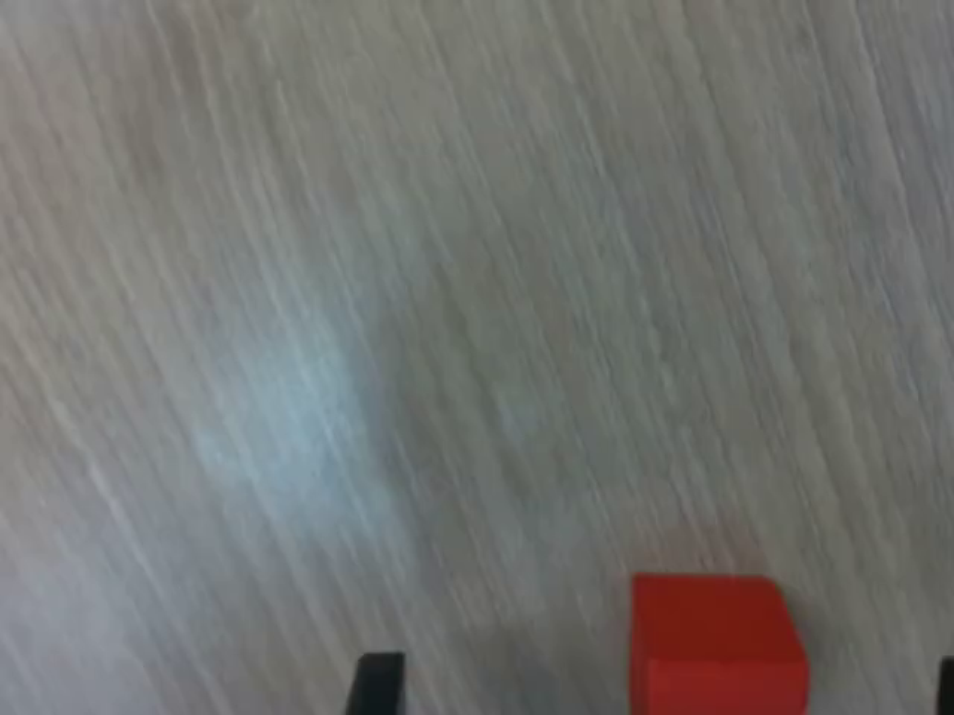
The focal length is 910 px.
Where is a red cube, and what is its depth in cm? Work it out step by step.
Pixel: (717, 648)
Endpoints: (632, 644), (801, 644)
Size in the image = 801 - 632 = 169 px
Real size ≈ 2.7 cm
Distance = focal length · real size / size in the image = 910 · 2.7 / 169 = 14.5 cm
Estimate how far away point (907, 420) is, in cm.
15.7
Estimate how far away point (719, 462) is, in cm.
16.1
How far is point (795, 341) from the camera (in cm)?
15.4
